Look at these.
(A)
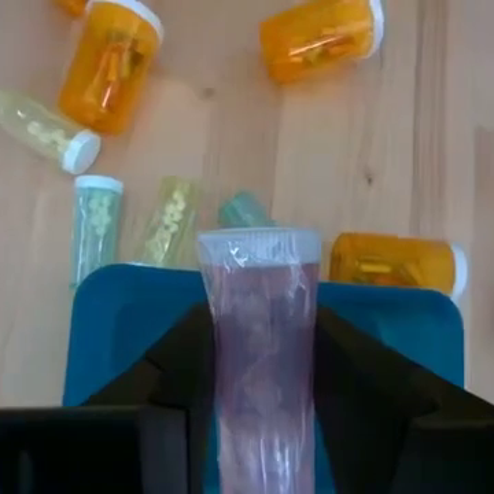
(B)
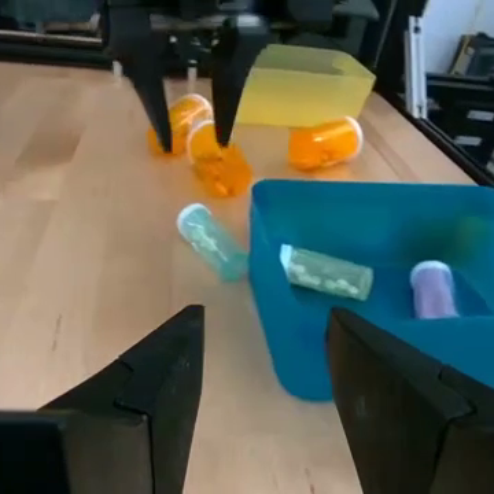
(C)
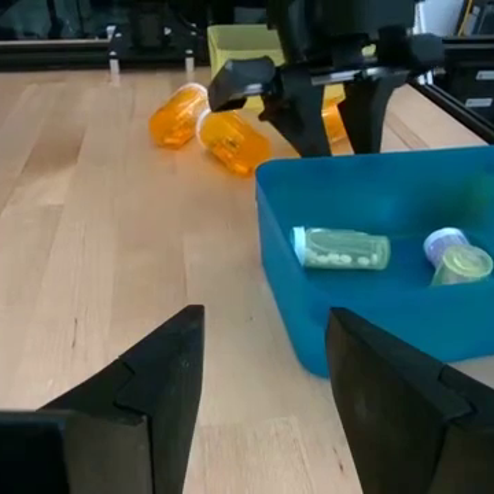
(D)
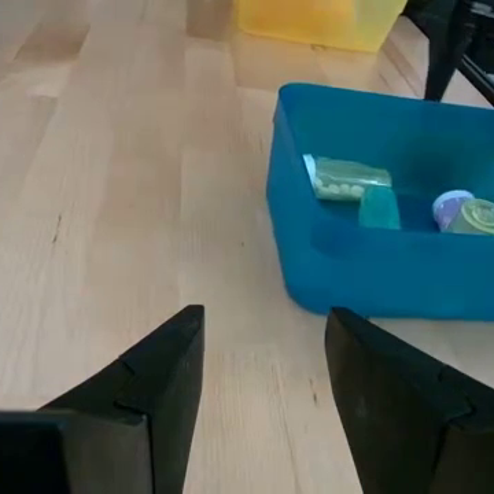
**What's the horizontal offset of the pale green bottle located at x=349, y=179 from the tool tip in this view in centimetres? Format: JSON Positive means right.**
{"right_cm": 6.8}

